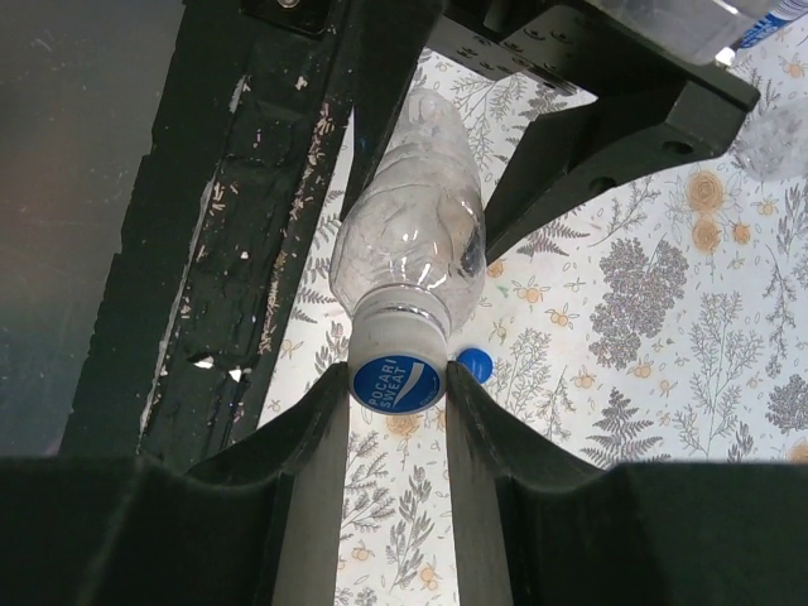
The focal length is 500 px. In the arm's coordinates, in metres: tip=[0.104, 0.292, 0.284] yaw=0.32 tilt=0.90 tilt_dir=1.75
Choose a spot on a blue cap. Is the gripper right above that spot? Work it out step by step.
Blue cap: at (481, 362)
Spot straight below the gripper: (399, 372)
Offset right in the image ~ 0.113 m
Offset up in the image ~ -0.023 m (measured parallel to the ground, though from here the point appears above the landing spot)
Image right, in the arm's axes = (cos(yaw), sin(yaw)) = (cos(0.32), sin(0.32)) = (0.949, 0.315)
Image up, in the arm's axes = (-sin(yaw), cos(yaw)) = (-0.315, 0.949)
Move = offset right * image right + offset up * image up = 0.113 * (0.949, 0.315) + (-0.023) * (-0.315, 0.949) = (0.114, 0.014) m
Goal = tip + move = (0.104, 0.292) + (0.114, 0.014) = (0.218, 0.306) m
Length of the move = sqrt(0.114**2 + 0.014**2) = 0.115 m
Lined up (within 0.02 m)? 0.115 >= 0.02, so no
